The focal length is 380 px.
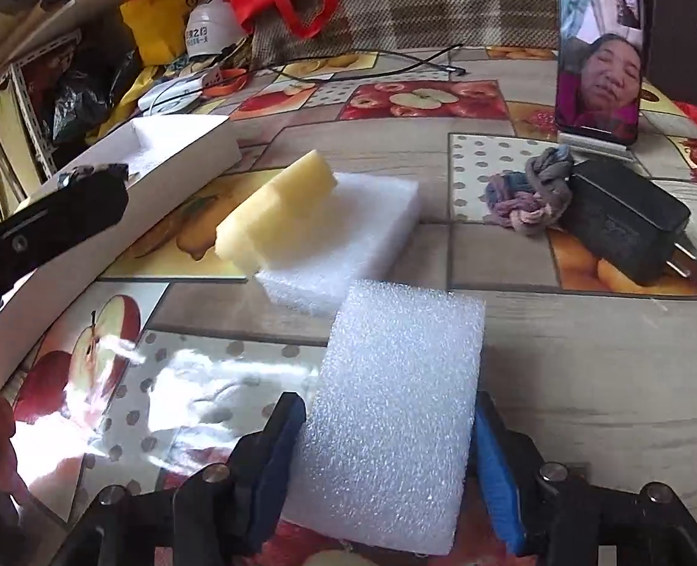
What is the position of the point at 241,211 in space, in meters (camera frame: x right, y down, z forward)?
(-0.047, -0.032, 0.159)

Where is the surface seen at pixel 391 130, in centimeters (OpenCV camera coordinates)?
(3.4, -12.8, 29.7)

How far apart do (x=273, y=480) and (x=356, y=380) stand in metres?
0.043

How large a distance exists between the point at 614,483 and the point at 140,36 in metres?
1.141

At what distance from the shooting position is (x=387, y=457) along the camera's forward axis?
99 mm

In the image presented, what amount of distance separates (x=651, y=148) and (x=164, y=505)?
38.1cm

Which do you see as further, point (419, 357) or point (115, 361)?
point (115, 361)

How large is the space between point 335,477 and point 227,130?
0.281 meters

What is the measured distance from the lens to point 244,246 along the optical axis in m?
0.159

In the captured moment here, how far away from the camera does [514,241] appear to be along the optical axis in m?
0.184

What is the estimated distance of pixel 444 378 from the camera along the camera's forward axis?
0.111 m

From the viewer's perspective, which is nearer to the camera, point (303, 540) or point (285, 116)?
point (303, 540)

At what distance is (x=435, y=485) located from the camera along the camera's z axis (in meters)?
0.092

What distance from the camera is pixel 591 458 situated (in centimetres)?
10.1

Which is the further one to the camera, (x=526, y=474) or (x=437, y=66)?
(x=437, y=66)

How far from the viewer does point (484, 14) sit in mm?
501

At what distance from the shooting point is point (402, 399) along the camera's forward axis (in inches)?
4.29

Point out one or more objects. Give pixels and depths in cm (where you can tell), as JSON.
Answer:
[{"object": "phone", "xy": [600, 53], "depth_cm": 20.2}, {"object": "knotted rope toy", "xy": [529, 189]}, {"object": "yellow sponge", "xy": [273, 219], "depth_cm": 15.9}, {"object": "white foam block", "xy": [395, 413], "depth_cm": 10.7}, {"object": "black charger", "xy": [623, 219], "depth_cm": 14.2}]
